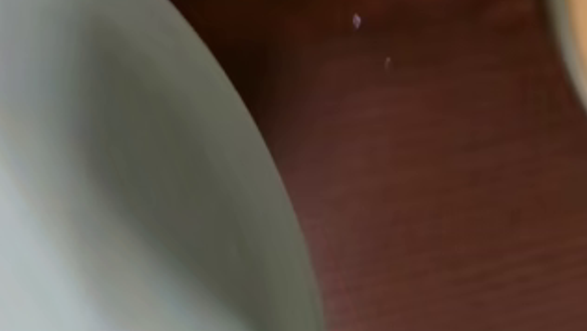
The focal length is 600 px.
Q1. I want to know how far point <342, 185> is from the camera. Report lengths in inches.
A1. About 7in.

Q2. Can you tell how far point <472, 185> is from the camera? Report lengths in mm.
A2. It's 183mm away.

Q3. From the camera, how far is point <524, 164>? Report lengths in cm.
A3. Roughly 18cm from the viewpoint.

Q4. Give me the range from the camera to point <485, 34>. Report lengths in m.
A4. It's roughly 0.17m from the lens.

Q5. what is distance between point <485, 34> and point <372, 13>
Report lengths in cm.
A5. Roughly 3cm in a straight line.

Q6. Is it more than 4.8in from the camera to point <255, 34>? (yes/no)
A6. yes

